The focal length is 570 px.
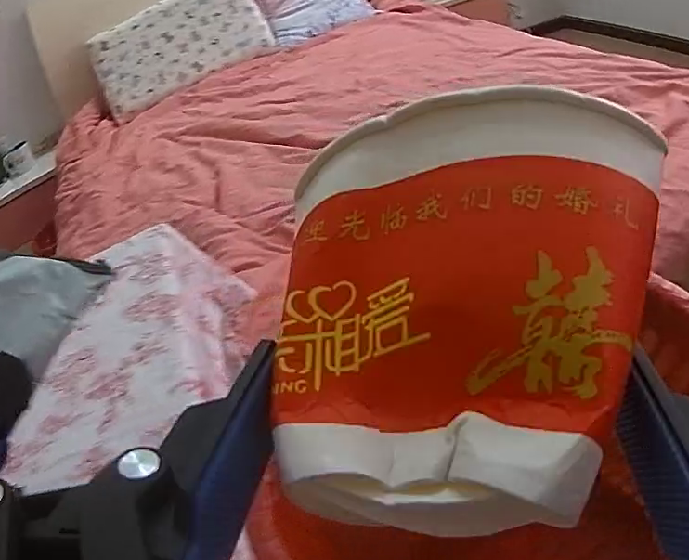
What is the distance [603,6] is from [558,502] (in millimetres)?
3163

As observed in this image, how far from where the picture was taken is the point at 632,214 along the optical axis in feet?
0.320

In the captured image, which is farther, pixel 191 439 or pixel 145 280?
pixel 145 280

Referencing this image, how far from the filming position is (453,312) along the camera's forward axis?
3.99 inches

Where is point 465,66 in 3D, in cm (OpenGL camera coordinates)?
(31.4, 56.9, -142.5)

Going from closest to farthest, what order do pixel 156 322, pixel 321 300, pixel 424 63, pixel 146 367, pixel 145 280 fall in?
pixel 321 300 → pixel 146 367 → pixel 156 322 → pixel 145 280 → pixel 424 63

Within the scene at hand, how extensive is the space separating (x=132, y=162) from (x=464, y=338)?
64.21 inches

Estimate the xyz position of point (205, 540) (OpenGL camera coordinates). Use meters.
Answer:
(-0.022, -0.038, -0.076)

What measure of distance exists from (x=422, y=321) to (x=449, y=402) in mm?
16

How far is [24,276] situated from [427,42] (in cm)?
171.6

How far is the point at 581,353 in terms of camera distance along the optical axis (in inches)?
3.64

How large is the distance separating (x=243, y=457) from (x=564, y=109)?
3.55 inches

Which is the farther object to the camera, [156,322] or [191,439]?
[156,322]

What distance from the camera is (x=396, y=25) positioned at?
1.912m

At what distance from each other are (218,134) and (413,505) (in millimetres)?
1569

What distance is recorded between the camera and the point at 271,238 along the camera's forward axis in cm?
100.0

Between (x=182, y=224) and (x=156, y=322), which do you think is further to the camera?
(x=182, y=224)

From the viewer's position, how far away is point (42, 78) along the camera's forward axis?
2.050 metres

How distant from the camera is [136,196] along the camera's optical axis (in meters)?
1.345

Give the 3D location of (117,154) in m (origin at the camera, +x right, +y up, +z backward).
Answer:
(-0.712, 0.360, -1.637)

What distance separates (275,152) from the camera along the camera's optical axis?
1.331 meters

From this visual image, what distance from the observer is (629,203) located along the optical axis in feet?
0.322

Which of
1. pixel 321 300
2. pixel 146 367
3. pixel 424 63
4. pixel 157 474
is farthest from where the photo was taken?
pixel 424 63
